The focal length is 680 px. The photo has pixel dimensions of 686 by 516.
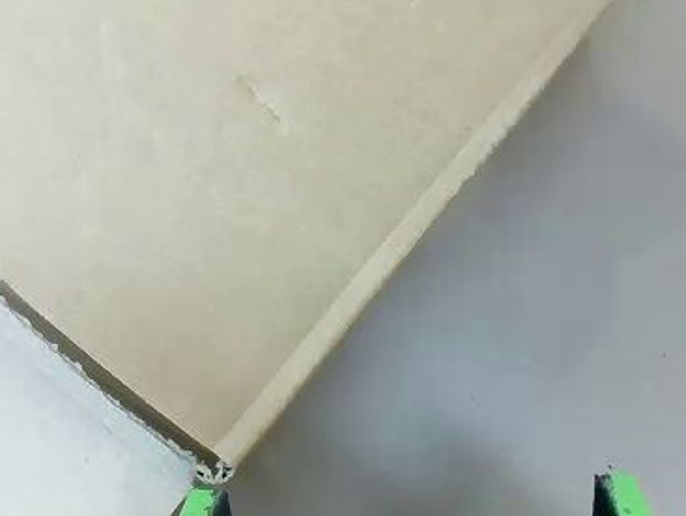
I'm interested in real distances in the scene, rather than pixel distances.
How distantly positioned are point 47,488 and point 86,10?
18.7 centimetres

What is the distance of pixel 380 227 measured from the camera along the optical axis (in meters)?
0.163

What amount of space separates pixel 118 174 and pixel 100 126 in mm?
13

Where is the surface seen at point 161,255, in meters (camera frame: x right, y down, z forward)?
(-0.042, -0.001, 0.153)

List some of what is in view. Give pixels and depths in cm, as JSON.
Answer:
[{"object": "box", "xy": [251, 122], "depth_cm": 16.1}]

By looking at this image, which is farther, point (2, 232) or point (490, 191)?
point (490, 191)

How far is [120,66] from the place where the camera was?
6.24 inches

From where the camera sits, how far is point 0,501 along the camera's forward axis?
0.247 m

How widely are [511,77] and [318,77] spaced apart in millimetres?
53

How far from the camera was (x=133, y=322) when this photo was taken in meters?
0.150

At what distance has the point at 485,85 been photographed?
175 millimetres

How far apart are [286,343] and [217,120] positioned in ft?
0.182

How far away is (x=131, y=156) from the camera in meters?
0.155

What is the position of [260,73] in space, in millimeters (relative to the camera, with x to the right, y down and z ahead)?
(-20, -45, 164)

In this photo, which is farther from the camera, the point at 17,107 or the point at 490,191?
the point at 490,191

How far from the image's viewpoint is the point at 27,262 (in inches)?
5.82

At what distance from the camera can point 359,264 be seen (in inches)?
6.34
